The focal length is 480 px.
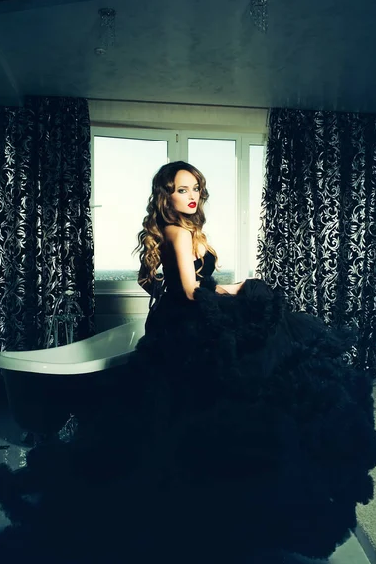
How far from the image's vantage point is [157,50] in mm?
2802

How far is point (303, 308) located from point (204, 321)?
227cm

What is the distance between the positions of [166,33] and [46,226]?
1575mm

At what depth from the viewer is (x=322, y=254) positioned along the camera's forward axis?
3.75 meters

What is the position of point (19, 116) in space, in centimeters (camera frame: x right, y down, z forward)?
(-121, -119, 344)

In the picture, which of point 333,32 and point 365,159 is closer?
point 333,32

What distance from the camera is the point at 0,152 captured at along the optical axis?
3436mm

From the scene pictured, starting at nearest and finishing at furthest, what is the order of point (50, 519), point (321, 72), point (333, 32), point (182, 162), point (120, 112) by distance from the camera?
point (50, 519)
point (182, 162)
point (333, 32)
point (321, 72)
point (120, 112)

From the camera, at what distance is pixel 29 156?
11.3ft

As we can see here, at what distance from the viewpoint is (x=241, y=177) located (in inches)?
153

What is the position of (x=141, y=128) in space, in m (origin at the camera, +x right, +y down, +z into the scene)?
(-0.37, -1.22, 3.80)

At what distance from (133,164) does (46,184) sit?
73 cm

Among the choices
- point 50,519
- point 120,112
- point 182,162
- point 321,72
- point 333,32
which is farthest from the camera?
point 120,112

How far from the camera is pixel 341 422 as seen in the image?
146cm

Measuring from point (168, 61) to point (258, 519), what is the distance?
259cm

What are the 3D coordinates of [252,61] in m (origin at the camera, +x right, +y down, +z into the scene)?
(0.39, -1.35, 2.93)

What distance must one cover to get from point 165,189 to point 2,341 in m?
2.03

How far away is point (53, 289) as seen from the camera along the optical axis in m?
3.46

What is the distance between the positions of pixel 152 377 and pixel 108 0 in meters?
1.80

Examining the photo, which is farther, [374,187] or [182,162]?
[374,187]

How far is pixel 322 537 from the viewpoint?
1.38m

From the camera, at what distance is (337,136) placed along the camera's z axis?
3.70m
